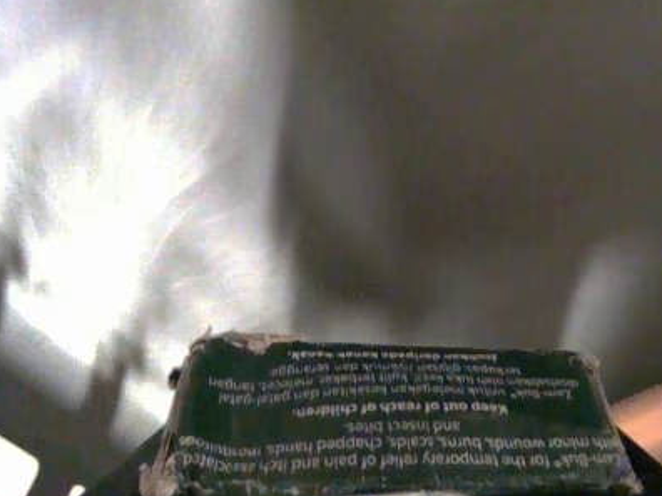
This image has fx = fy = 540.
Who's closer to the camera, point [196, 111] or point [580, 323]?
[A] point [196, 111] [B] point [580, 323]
[A] point [196, 111]
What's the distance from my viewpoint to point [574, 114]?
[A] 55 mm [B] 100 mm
[B] 100 mm
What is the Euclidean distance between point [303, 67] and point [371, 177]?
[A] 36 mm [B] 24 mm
[B] 24 mm
